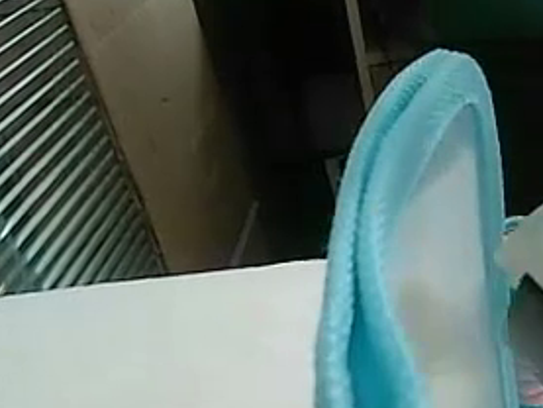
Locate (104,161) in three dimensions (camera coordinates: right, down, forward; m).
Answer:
(-0.235, -0.058, 1.323)

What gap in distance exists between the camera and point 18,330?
0.55 meters

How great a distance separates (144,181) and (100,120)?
0.455 ft

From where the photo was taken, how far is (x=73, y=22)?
1272mm

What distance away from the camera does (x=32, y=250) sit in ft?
3.74

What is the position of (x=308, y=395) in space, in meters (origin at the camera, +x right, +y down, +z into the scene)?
(0.018, 0.094, 0.432)

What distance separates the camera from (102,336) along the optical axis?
525 mm

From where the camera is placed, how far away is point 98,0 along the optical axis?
4.403 ft

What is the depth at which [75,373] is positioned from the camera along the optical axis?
495 millimetres

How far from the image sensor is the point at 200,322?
0.52 m

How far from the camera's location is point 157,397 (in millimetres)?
460

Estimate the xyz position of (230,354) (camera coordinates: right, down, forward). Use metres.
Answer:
(-0.022, 0.081, 0.480)

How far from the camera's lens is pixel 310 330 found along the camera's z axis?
48.2cm
